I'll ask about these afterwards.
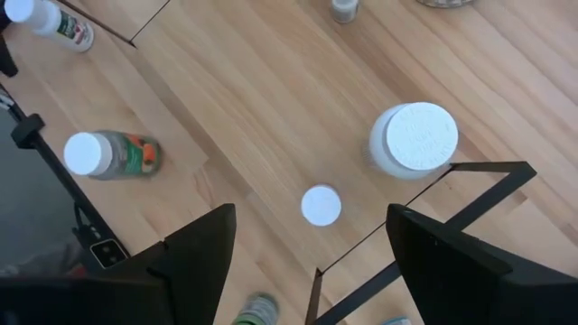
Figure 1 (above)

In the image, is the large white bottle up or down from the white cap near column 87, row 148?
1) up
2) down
1
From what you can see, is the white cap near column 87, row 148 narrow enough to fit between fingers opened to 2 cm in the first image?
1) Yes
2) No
2
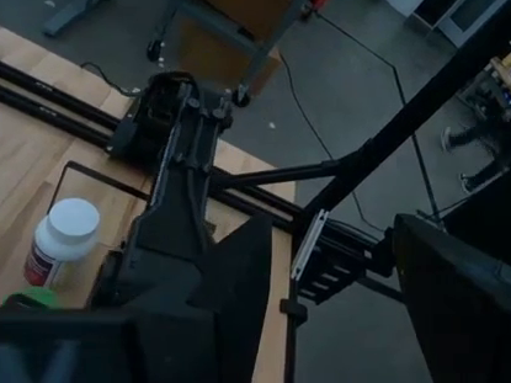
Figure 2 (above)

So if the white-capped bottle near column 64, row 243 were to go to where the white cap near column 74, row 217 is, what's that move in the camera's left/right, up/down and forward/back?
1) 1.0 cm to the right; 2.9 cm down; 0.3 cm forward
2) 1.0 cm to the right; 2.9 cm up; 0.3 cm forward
2
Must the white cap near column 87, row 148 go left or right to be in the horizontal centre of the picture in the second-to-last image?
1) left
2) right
2
